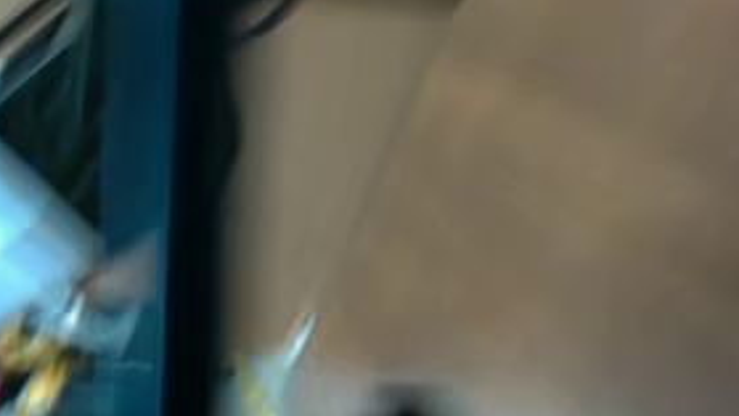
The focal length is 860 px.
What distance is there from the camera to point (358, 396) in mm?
815

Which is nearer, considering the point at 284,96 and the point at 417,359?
the point at 417,359

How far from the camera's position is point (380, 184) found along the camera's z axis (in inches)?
36.92

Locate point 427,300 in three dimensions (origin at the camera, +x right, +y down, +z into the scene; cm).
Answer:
(4.7, 7.7, 75.8)

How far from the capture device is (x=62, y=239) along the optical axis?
9.19 inches

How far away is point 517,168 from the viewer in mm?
697

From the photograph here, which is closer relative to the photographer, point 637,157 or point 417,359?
point 637,157

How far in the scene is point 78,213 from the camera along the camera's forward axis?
23.1 centimetres

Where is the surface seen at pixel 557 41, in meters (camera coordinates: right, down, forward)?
(0.150, -0.136, 0.704)

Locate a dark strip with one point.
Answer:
(147,33)

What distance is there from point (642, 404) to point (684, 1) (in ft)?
0.850

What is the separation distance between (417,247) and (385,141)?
186mm

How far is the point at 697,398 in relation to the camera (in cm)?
47.1

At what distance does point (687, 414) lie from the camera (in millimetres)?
475

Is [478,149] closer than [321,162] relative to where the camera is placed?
Yes

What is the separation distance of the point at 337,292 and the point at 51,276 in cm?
70.8

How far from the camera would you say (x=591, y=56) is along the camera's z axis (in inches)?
25.78

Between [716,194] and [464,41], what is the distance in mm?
404
